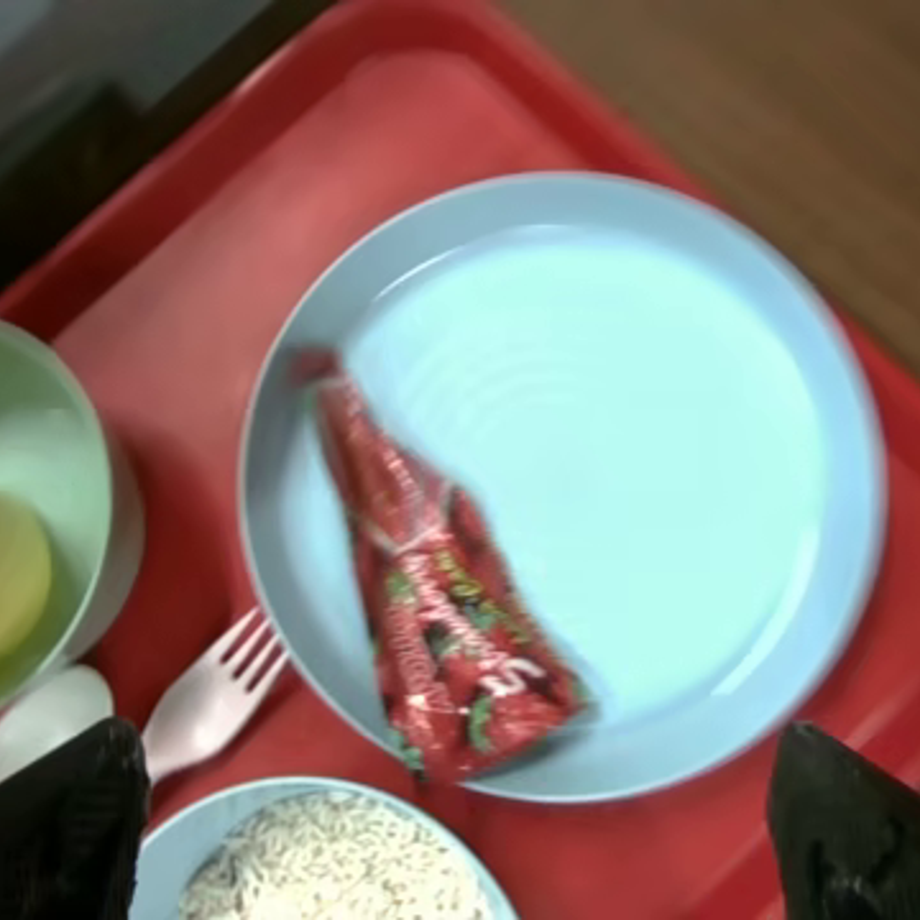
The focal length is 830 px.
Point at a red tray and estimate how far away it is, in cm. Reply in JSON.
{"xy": [410, 103], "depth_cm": 28.9}
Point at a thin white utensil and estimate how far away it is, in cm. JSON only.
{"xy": [213, 698], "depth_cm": 25.2}
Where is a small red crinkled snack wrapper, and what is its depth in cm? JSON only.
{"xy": [479, 691], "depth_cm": 23.2}
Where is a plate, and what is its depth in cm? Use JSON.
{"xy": [594, 346], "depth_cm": 26.5}
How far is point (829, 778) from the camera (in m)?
0.081
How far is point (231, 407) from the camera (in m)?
0.275
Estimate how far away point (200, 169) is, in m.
0.283
